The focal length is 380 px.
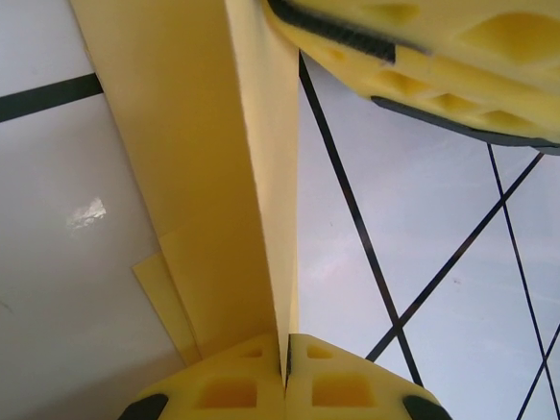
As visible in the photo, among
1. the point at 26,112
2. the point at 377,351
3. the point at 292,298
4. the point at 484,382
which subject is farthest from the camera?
the point at 484,382

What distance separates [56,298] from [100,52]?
0.152 feet

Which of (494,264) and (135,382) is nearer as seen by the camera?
(135,382)

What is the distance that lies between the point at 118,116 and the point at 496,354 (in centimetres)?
18.6

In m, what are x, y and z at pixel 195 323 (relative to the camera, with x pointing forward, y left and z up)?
(0.084, 0.019, -0.025)

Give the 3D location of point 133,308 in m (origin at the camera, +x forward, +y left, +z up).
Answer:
(0.077, 0.030, -0.020)

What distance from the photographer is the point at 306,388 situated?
65mm

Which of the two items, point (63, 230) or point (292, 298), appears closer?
point (63, 230)

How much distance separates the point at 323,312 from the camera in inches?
4.27

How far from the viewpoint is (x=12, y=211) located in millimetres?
65

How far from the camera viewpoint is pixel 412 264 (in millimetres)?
136

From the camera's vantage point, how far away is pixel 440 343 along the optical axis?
0.145 meters

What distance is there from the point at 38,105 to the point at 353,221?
0.086 metres

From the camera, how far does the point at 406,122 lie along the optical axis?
0.138 meters

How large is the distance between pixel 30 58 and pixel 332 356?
80 millimetres

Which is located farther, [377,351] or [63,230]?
[377,351]

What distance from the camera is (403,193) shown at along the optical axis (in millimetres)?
135

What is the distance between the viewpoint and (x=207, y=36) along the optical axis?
0.065m

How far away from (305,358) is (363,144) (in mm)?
72

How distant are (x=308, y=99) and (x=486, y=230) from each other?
0.115 m

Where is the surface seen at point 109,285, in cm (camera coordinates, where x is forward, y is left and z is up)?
(7.4, 3.3, -1.5)

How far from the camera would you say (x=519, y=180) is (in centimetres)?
19.9

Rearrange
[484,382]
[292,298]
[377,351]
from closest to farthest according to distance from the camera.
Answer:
[292,298], [377,351], [484,382]
